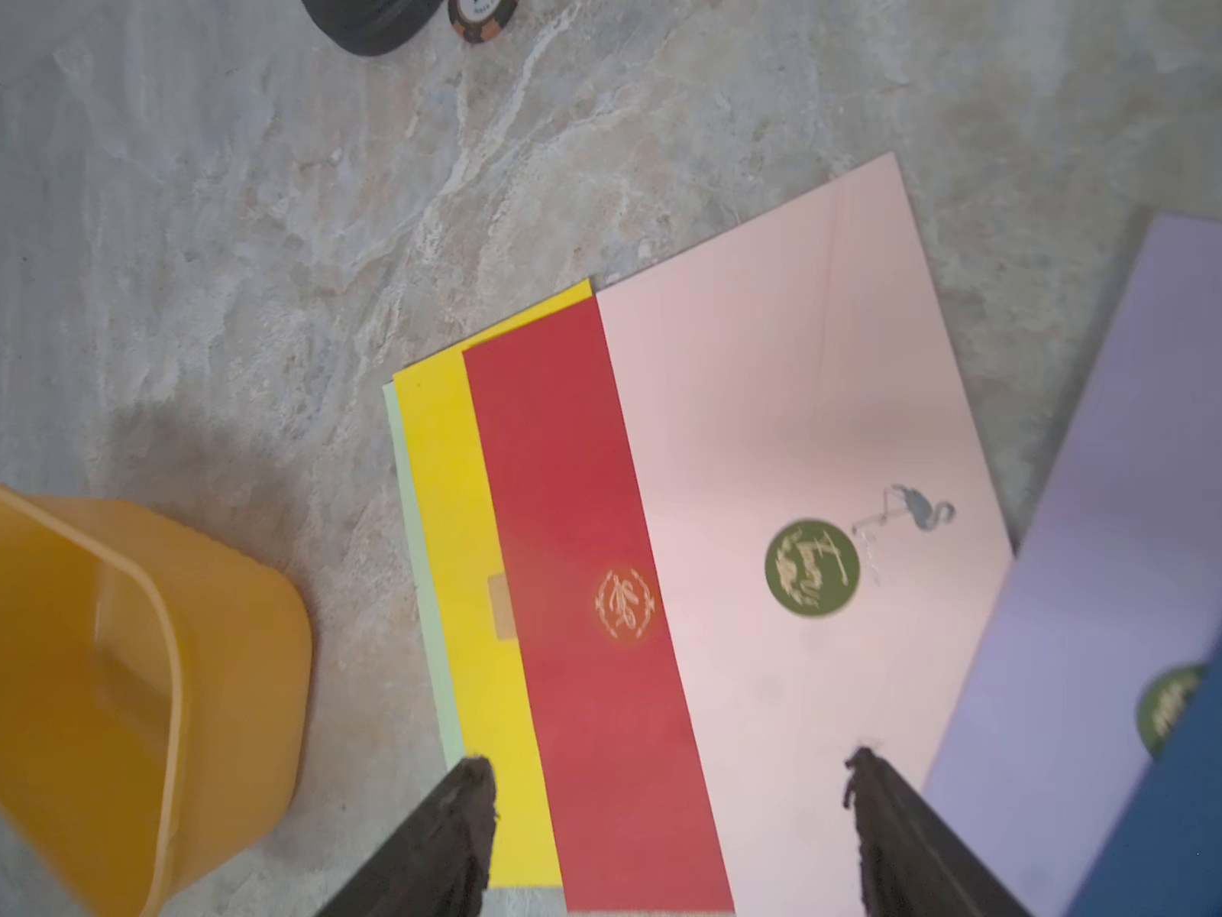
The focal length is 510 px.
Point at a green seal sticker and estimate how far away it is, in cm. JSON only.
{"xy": [813, 567], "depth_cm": 17.6}
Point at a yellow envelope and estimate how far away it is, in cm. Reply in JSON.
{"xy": [442, 475], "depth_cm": 24.3}
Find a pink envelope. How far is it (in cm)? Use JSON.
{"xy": [790, 414], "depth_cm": 17.9}
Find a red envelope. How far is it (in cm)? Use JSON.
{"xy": [591, 510], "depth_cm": 21.1}
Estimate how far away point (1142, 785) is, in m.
0.14
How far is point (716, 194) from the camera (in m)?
0.19
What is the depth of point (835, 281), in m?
0.17
